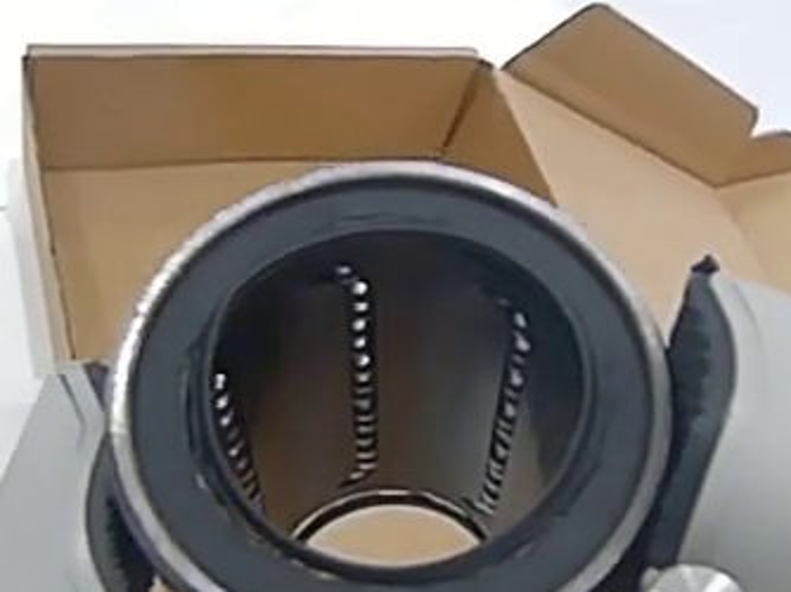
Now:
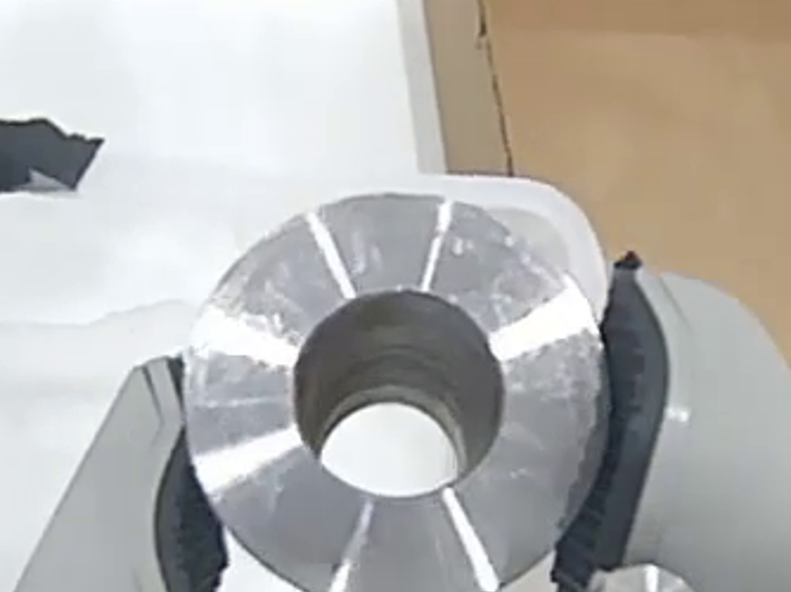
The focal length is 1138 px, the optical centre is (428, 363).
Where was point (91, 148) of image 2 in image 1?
out of view
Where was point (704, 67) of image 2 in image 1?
hidden
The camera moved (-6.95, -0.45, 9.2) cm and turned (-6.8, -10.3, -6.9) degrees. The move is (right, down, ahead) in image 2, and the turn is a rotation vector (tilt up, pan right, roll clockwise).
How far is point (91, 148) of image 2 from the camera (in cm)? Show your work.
Same point in image 1: out of view, so can't triangulate
Depth by eye: about 24.0 cm
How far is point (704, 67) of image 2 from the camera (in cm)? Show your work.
Same point in image 1: hidden, so can't triangulate
Depth by eye: about 42.0 cm
